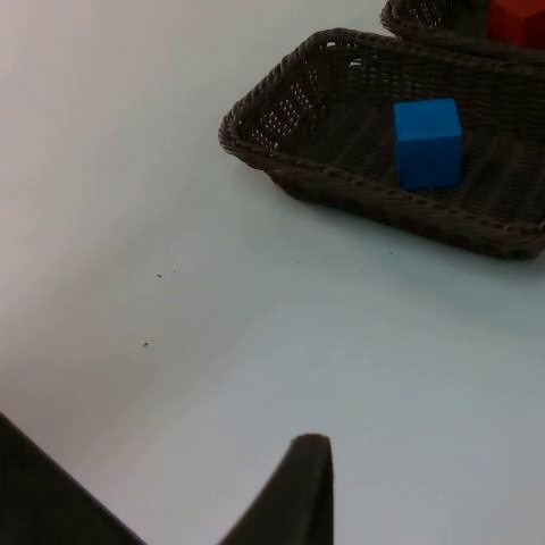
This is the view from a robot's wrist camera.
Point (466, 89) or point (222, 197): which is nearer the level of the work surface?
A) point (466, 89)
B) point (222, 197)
B
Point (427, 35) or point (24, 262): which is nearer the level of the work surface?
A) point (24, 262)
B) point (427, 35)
A
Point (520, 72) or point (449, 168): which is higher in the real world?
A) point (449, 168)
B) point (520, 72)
B
